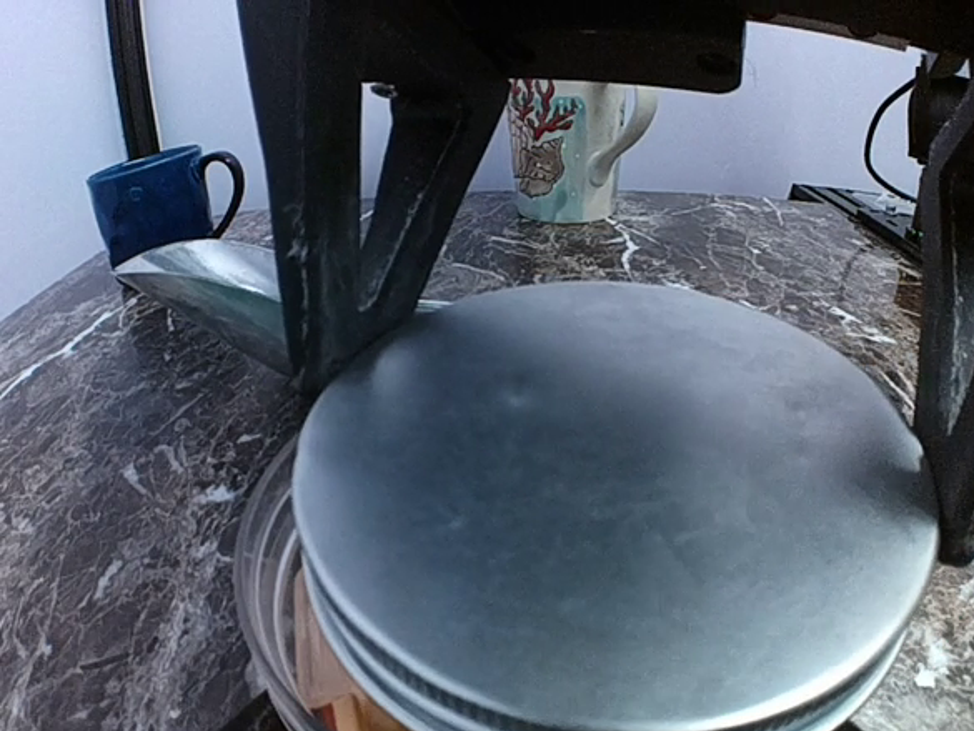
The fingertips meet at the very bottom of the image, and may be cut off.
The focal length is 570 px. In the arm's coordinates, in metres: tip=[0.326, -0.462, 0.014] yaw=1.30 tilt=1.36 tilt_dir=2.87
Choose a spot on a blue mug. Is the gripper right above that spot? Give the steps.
Blue mug: pixel (150, 200)
Going straight down, the gripper lands at: (534, 705)
Gap right in the picture ≈ -0.249 m
Gap up in the picture ≈ 0.286 m
Picture right, in the arm's axes = (cos(yaw), sin(yaw)) = (cos(1.30), sin(1.30)) = (0.267, 0.964)
Picture up, in the arm's axes = (-sin(yaw), cos(yaw)) = (-0.964, 0.267)
Move = gap right × picture right + gap up × picture up = -0.249 × (0.267, 0.964) + 0.286 × (-0.964, 0.267) = (-0.342, -0.164) m
Goal = tip + move = (0.326, -0.462) + (-0.342, -0.164) = (-0.016, -0.626) m
Length of the move = √((-0.342)² + (-0.164)²) = 0.379 m
Lined up (within 0.02 m)? 0.379 ≥ 0.02, so no
